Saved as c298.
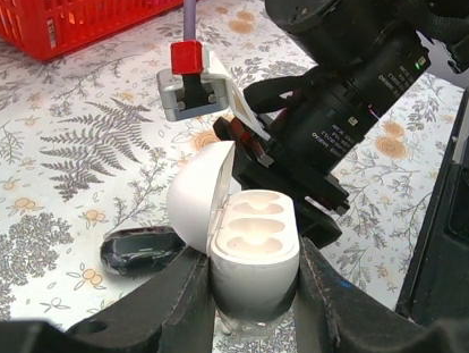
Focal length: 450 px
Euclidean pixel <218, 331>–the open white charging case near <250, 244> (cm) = 24.3
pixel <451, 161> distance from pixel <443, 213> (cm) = 10.1
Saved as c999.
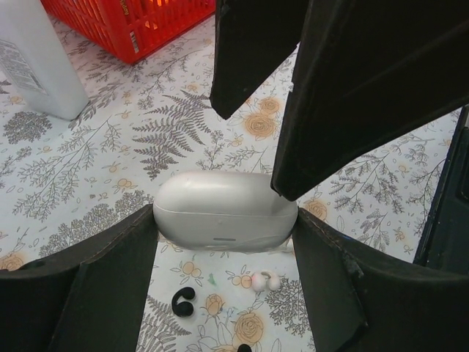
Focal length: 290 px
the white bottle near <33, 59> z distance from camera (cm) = 31.1
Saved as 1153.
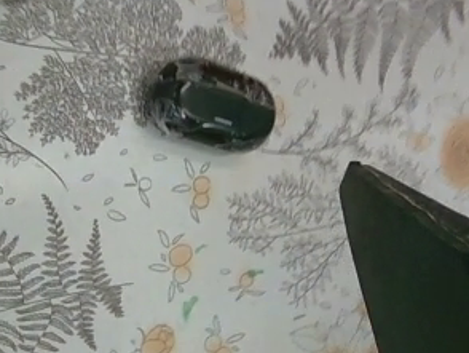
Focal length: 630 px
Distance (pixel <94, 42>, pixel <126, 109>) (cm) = 3.6
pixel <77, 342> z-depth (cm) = 29.5
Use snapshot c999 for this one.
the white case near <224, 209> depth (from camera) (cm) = 12.4
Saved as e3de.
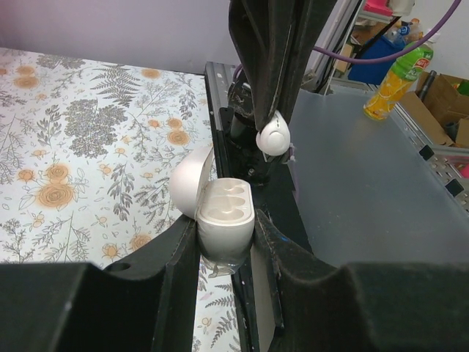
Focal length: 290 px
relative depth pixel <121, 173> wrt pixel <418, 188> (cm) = -15.6
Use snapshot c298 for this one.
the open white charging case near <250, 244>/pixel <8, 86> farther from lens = pixel <8, 86>
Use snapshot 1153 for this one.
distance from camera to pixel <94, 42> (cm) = 28.5
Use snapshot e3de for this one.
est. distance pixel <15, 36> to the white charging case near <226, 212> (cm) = 74.1
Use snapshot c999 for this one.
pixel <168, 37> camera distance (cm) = 47.4
